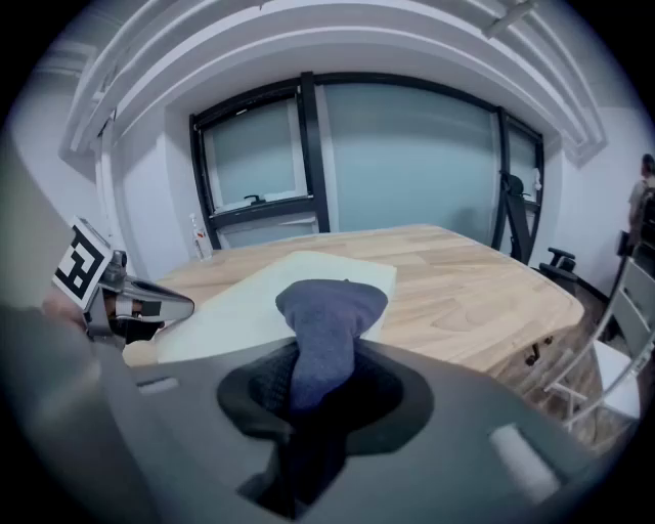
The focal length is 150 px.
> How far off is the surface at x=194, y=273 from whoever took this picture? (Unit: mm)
Its depth is about 499 millimetres.
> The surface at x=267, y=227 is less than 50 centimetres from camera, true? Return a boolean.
false
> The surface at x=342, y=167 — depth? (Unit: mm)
Roughly 985 millimetres from the viewpoint.
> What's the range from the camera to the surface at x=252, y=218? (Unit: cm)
I'd estimate 105.9 centimetres.
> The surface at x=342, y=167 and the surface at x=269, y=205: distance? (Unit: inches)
Just about 22.7 inches.
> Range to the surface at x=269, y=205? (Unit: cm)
Around 102.6 centimetres.
